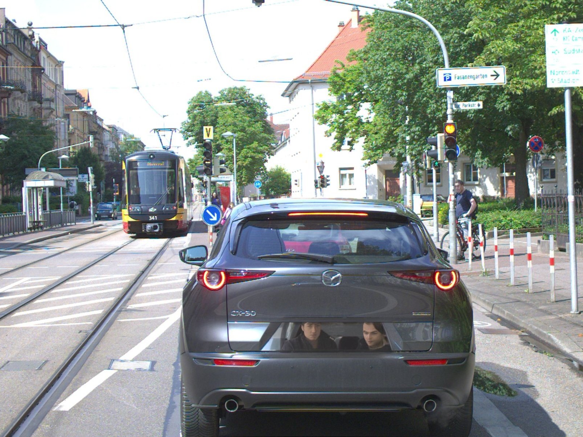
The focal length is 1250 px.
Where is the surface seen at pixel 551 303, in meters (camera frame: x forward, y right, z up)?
(16.72, 3.49, -1.13)

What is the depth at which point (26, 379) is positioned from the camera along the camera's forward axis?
1074 cm

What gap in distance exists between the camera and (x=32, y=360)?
38.7 feet

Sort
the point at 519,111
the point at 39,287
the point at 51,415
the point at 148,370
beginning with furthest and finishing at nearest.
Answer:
1. the point at 519,111
2. the point at 39,287
3. the point at 148,370
4. the point at 51,415

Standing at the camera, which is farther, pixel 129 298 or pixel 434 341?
pixel 129 298

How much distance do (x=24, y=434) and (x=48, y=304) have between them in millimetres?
10410

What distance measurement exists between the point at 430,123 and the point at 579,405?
38257 mm

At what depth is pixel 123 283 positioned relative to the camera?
2237cm

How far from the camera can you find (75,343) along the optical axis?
43.3 feet

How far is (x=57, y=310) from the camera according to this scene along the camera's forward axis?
17.2m

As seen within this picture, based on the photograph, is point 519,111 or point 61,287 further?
point 519,111

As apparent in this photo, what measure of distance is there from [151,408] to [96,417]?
56 centimetres

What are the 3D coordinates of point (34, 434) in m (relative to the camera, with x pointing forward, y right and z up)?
(8.02, -1.65, -1.37)

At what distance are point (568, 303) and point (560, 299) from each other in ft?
0.43

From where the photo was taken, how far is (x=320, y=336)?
7072mm

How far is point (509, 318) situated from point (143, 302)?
17.5 feet

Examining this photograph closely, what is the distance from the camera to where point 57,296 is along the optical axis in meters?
20.0

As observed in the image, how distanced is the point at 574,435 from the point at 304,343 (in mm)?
2253

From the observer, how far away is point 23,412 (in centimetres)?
892

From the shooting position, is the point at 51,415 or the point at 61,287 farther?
the point at 61,287

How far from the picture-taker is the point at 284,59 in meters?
61.5

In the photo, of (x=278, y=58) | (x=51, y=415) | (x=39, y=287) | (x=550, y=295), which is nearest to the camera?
(x=51, y=415)

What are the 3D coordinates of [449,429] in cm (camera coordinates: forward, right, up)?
(750, 95, -126)
